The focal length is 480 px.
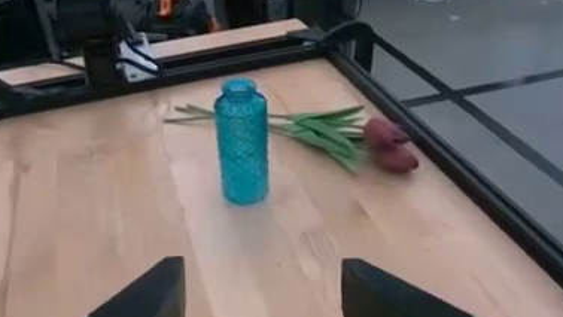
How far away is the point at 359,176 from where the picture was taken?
577 millimetres

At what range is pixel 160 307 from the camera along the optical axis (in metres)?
0.075

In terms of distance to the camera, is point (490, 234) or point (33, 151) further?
point (33, 151)

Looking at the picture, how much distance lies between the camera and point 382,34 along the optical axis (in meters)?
3.074

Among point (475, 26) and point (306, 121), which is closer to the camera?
point (306, 121)

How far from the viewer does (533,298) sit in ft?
1.434

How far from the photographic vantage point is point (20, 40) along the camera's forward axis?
2702mm

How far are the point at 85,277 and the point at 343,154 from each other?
1.070ft

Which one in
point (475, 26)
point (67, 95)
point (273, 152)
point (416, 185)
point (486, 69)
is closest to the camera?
point (416, 185)

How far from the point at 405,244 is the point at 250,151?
180 mm

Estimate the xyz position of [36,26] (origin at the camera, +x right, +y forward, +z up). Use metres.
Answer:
(-1.431, 2.699, 0.778)

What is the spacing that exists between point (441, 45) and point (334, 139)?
2.539 m

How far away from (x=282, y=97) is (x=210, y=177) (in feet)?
0.690

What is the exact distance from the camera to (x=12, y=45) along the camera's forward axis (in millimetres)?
2690

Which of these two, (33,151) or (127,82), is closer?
(33,151)

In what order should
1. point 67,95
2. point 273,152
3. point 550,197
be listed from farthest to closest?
point 550,197, point 67,95, point 273,152

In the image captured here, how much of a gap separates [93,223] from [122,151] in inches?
5.61

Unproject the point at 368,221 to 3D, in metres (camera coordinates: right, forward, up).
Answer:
(0.089, 0.516, -0.066)

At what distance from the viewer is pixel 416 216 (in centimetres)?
52.2

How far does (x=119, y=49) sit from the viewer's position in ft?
2.426

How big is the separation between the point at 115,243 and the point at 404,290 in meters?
0.448

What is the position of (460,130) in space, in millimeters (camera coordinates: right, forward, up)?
(764, 2206, 117)

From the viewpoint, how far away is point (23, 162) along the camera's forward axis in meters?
0.605
